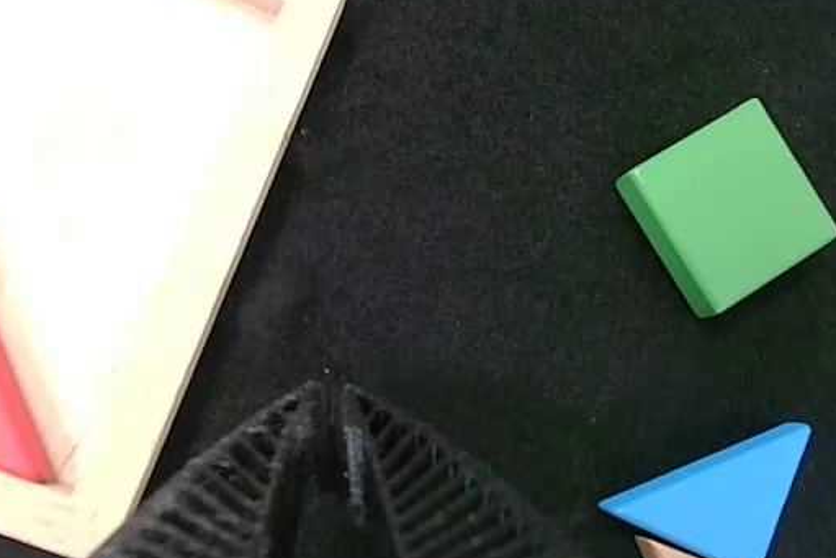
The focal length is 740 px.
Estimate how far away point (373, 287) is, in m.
0.154
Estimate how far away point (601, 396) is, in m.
0.159
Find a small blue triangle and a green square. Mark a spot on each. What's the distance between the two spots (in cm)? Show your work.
Small blue triangle: at (717, 508), depth ≈ 15.2 cm
Green square: at (723, 205), depth ≈ 16.0 cm
Offset in the image plane ≈ 6.3 cm
Depth offset = 16.0 − 15.2 = 0.8 cm
Distance = √(offset in the image plane² + depth offset²) = √(6.3² + 0.8²) = 6.4 cm
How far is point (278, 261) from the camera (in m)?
0.151
